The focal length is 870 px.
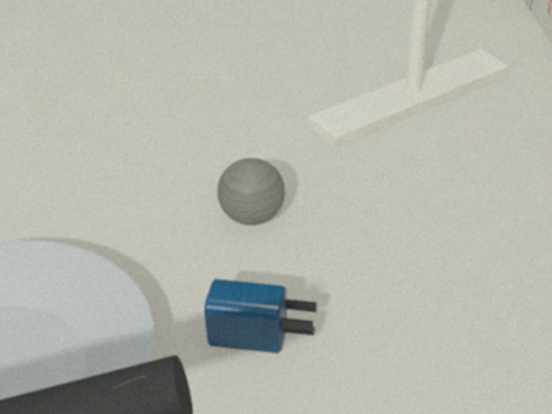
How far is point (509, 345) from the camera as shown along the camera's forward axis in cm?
44.6

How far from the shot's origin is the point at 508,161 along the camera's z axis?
1.857 feet

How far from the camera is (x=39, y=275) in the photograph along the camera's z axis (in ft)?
1.569

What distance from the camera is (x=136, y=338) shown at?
0.436 metres

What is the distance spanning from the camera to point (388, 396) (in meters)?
0.424

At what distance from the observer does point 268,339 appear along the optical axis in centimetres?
43.6

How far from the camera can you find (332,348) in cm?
44.9

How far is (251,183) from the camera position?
49.6 centimetres
